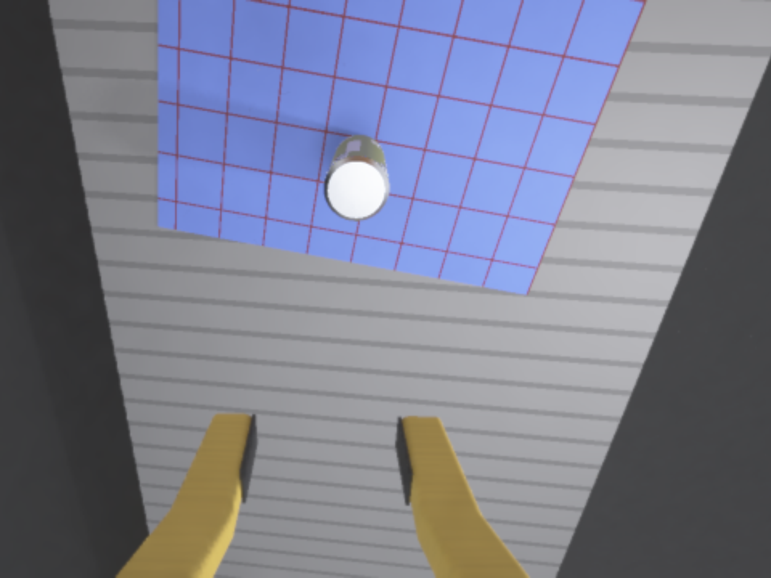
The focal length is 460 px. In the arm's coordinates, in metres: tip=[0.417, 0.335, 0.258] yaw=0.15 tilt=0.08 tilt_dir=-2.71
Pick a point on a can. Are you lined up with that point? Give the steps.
Can: pixel (357, 179)
Spot straight below the gripper: (356, 180)
Gap right in the image ≈ 0.001 m
Gap up in the image ≈ 0.001 m
Image right, in the arm's axes = (cos(yaw), sin(yaw)) = (cos(0.15), sin(0.15)) = (0.989, 0.149)
Image up, in the arm's axes = (-sin(yaw), cos(yaw)) = (-0.149, 0.989)
Move = gap right × image right + gap up × image up = 0.001 × (0.989, 0.149) + 0.001 × (-0.149, 0.989) = (0.001, 0.001) m
New position = tip + move = (0.417, 0.335) + (0.001, 0.001) = (0.418, 0.336) m
Distance to move = √(0.001² + 0.001²) = 0.001 m
Lined up (within 0.02 m)? 0.001 < 0.02, so yes
